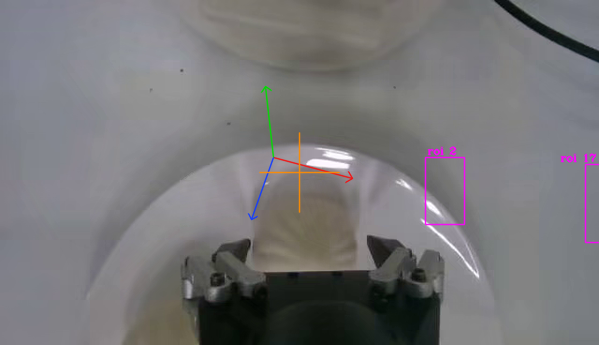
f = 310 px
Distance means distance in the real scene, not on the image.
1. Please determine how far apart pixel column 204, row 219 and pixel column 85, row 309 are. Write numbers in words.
Ninety-nine millimetres
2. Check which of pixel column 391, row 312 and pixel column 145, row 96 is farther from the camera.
Pixel column 145, row 96
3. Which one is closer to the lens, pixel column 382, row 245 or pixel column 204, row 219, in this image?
Pixel column 382, row 245
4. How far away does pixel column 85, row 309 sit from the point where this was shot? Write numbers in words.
Two hundred twelve millimetres
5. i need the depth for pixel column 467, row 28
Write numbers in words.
Three hundred five millimetres
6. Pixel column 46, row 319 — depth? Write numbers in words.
Two hundred twenty-eight millimetres
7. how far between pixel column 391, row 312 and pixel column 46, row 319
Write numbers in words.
Two hundred fifty-two millimetres
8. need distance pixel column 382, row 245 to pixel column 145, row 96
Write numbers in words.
Two hundred twenty-four millimetres
